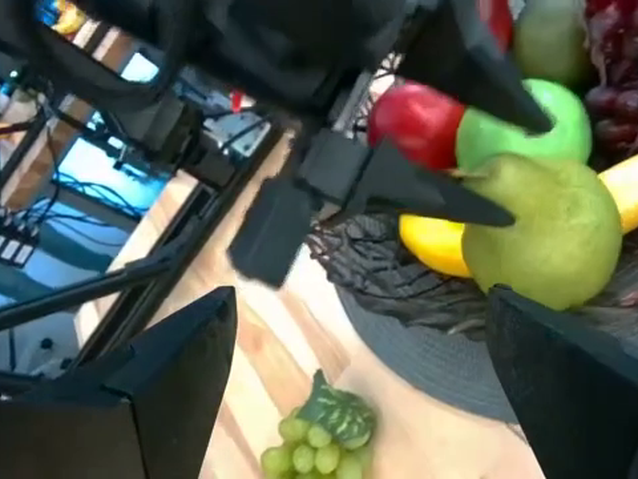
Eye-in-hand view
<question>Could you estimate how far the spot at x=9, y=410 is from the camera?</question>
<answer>Roughly 4.0 centimeters.</answer>
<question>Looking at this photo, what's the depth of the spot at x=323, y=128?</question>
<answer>Roughly 16.1 centimeters.</answer>
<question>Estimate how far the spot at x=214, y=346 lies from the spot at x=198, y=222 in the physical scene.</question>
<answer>Roughly 48.8 centimeters.</answer>
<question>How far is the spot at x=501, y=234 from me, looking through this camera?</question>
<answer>Roughly 20.2 centimeters.</answer>
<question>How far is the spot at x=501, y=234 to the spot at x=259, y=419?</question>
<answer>Roughly 30.1 centimeters.</answer>
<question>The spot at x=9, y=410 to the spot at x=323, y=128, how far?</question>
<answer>Roughly 13.7 centimeters.</answer>
